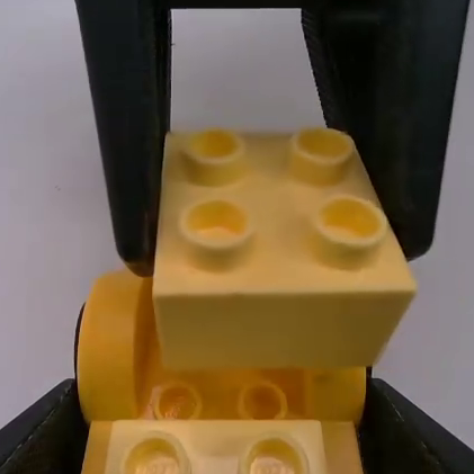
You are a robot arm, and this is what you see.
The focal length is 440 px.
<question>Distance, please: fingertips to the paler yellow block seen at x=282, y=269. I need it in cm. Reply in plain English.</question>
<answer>The gap between the jaw tips and the paler yellow block seen at x=282, y=269 is about 5.0cm.</answer>
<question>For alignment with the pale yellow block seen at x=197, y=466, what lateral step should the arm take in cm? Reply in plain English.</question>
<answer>Laterally, the pale yellow block seen at x=197, y=466 lies away from the gripper tips by 0.3cm left.</answer>
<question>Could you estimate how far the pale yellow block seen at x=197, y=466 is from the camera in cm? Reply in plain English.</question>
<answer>From the viewpoint of this photo, the pale yellow block seen at x=197, y=466 is 6.0cm away.</answer>
